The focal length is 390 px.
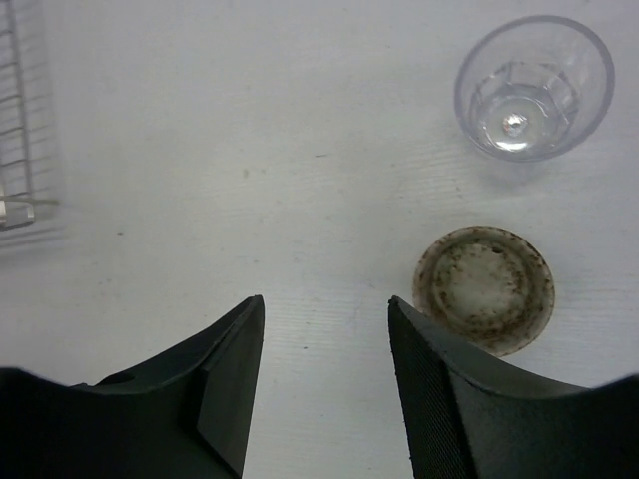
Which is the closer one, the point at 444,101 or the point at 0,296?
the point at 444,101

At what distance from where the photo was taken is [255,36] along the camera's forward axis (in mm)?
292

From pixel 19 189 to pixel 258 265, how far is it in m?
0.28

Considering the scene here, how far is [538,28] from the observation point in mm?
230

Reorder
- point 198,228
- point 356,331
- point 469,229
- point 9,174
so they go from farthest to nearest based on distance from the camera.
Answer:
1. point 9,174
2. point 198,228
3. point 356,331
4. point 469,229

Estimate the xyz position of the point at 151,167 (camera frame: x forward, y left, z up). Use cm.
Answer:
(33.1, 14.9, 6.7)

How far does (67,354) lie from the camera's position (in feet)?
1.24

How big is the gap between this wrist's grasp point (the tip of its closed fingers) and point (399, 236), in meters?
0.13

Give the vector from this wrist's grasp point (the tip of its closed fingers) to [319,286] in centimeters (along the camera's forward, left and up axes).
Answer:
(13.5, 0.5, -1.2)

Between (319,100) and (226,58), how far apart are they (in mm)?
88

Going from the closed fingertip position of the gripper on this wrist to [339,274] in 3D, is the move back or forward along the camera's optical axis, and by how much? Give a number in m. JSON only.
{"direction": "forward", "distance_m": 0.129}

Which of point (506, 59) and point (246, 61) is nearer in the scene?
point (506, 59)

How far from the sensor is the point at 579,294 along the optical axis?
0.23m

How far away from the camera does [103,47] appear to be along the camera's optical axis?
1.126 ft

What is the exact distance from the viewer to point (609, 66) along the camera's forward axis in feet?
0.72

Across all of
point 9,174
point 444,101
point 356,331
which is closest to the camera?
point 444,101

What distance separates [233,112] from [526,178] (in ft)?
0.70

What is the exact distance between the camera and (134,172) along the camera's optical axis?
1.108 ft

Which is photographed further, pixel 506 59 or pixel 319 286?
pixel 319 286

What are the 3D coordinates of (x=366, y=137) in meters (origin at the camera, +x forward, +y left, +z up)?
(0.267, -0.027, 0.074)

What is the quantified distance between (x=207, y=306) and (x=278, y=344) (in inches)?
2.69

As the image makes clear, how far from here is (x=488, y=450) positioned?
0.06m

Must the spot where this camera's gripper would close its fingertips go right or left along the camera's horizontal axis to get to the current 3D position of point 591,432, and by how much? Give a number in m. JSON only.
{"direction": "right", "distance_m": 0.028}

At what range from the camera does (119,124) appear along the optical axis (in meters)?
0.34

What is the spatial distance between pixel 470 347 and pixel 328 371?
0.684ft

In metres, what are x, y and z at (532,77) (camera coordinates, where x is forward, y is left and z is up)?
(0.232, -0.123, 0.101)

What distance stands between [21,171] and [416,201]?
38.8 centimetres
